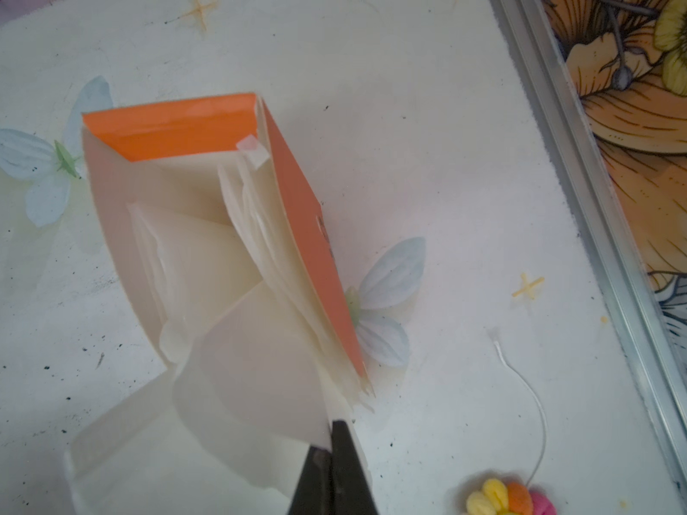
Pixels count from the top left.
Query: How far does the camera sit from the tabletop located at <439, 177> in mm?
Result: 214 mm.
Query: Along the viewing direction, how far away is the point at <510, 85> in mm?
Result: 220 mm.
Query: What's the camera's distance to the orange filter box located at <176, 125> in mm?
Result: 85 mm.
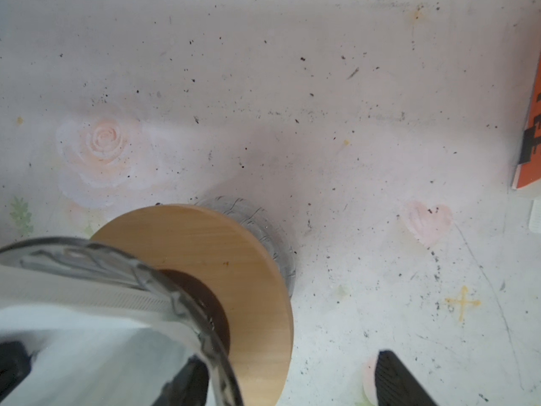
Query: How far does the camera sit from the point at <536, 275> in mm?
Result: 200 mm.
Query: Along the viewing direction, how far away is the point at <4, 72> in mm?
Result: 286 mm.
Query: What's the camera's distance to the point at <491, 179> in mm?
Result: 203 mm.
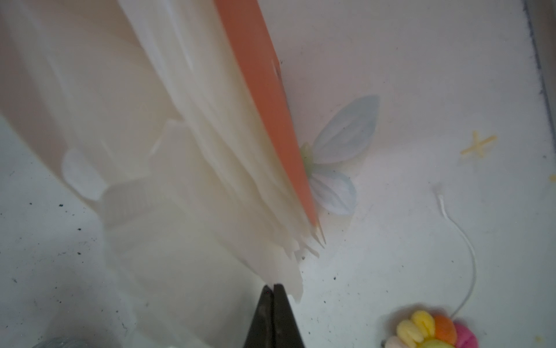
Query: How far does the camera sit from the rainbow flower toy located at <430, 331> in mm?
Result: 148 mm.
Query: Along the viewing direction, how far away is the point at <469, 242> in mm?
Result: 148 mm.
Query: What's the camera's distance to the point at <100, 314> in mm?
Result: 194 mm.
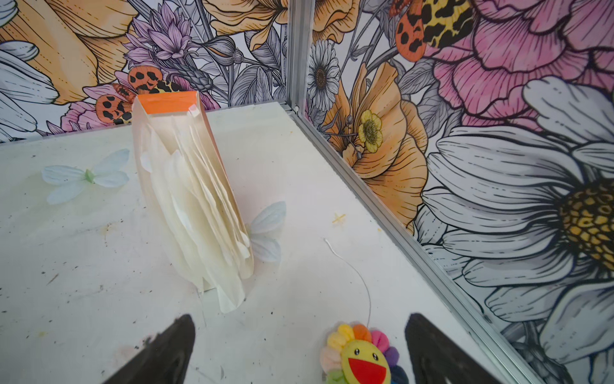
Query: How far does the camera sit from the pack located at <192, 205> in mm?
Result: 172 mm.
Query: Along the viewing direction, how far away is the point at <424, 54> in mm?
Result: 252 mm.
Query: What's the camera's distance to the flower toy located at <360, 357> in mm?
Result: 180 mm.
